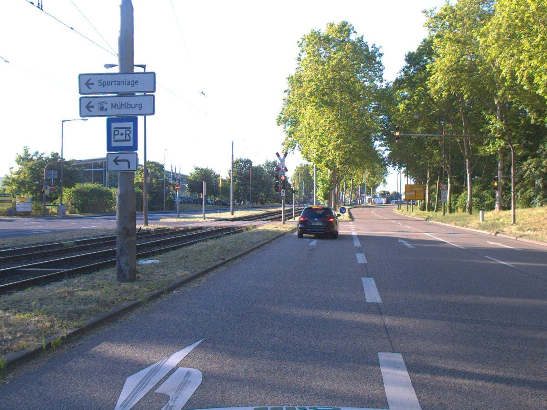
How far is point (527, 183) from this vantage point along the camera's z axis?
174ft

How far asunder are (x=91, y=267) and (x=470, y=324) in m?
8.85

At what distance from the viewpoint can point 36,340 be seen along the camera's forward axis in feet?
18.4

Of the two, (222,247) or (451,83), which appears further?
(451,83)

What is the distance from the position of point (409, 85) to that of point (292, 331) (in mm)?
52935

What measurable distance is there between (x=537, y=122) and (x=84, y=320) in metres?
46.5

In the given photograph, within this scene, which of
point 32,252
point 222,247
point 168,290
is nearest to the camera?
point 168,290

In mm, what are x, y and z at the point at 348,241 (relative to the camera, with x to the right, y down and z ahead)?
(3156, 1447, 23289)

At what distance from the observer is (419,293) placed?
31.9ft

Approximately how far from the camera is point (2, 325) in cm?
612

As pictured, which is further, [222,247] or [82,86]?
[222,247]

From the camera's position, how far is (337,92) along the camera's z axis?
212 ft

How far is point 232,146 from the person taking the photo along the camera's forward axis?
63581mm

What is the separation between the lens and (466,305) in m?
8.63

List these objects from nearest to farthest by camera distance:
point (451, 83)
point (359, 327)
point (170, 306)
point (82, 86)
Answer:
point (359, 327)
point (170, 306)
point (82, 86)
point (451, 83)

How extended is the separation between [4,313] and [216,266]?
250 inches

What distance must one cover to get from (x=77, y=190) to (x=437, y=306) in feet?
215

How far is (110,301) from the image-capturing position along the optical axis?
7.69 metres

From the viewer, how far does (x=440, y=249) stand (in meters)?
19.3

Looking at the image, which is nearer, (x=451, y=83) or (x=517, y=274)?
(x=517, y=274)

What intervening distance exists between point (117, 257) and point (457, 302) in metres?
11.0

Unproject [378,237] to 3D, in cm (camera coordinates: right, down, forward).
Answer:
(482, 145, 2547)

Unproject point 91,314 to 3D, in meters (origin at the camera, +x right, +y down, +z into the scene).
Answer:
(-2.28, 1.31, 6.92)
